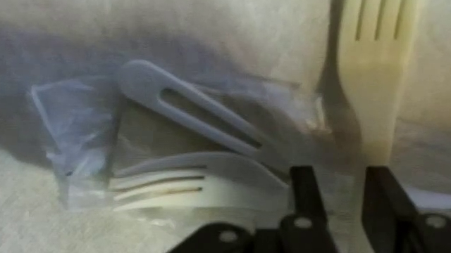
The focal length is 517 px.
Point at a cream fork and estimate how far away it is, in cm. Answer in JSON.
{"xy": [374, 74], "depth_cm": 14.4}
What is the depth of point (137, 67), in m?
0.136
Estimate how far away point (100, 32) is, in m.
0.134
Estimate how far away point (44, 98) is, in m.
0.136
